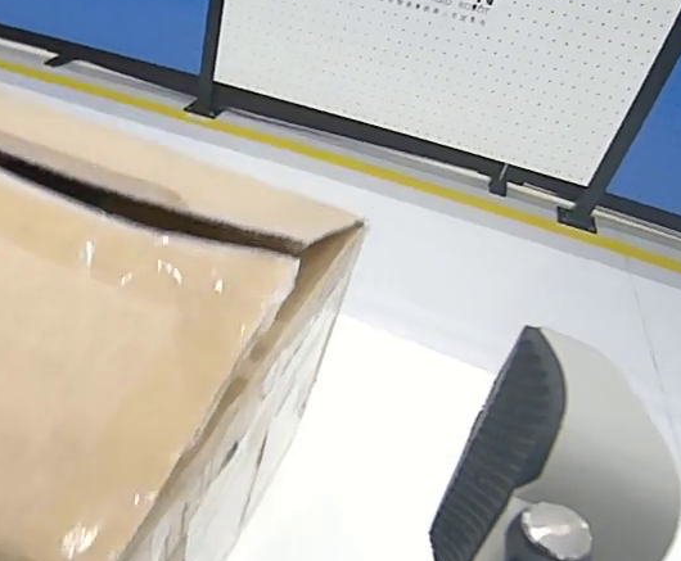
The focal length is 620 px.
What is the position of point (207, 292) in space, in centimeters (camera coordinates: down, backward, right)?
(0.6, -20.2, -4.5)

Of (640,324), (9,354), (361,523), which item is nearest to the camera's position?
(9,354)

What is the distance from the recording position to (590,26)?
2.167m

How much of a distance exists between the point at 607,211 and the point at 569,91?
1.565ft

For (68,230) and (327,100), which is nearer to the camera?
(68,230)

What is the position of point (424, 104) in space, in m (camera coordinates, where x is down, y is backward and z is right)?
(-0.622, -2.390, 0.288)

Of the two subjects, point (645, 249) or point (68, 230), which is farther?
point (645, 249)

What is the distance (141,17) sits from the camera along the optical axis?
239.8cm

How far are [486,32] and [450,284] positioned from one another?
94.8 centimetres

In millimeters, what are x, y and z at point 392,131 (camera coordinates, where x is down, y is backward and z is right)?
(-543, -2466, 177)

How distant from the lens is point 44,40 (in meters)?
2.492

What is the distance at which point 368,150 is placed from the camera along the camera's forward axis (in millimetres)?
2471

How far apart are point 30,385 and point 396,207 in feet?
6.572

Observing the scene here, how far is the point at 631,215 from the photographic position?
244.3cm

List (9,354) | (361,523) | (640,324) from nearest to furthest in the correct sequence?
(9,354) → (361,523) → (640,324)

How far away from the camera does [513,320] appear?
178.2 cm

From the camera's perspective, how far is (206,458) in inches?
7.49

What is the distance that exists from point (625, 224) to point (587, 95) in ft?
1.701

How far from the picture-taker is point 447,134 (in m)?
2.434

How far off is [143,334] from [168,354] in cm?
1.2

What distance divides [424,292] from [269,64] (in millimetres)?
1189

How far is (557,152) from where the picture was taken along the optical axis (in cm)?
238.6

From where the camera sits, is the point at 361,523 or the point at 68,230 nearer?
the point at 68,230
